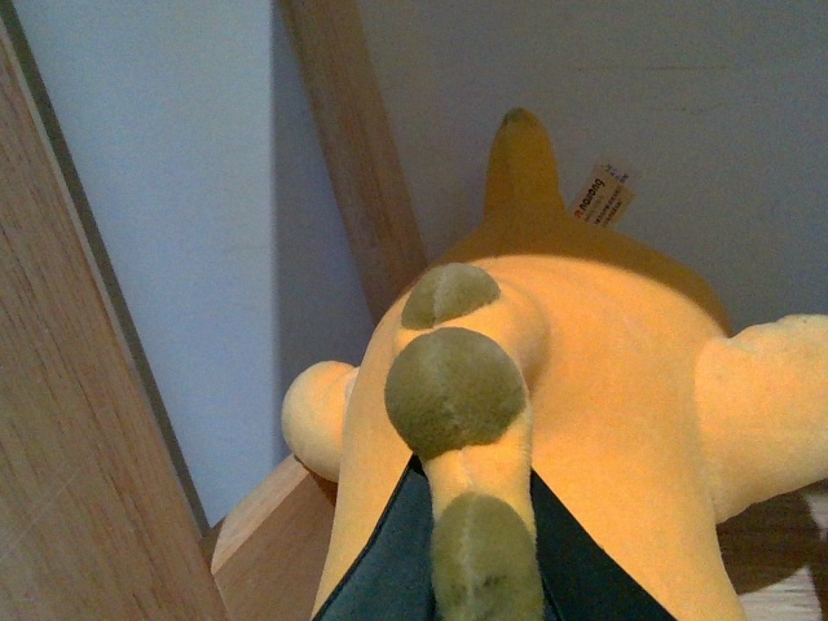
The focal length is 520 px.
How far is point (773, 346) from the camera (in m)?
0.143
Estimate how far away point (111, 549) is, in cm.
11.6
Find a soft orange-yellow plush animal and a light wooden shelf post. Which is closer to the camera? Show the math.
Soft orange-yellow plush animal: at (610, 387), depth ≈ 11.5 cm
Light wooden shelf post: at (356, 155), depth ≈ 28.5 cm
Comparison: 11.5 < 28.5
Closer to the camera: soft orange-yellow plush animal
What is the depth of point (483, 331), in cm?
9.2
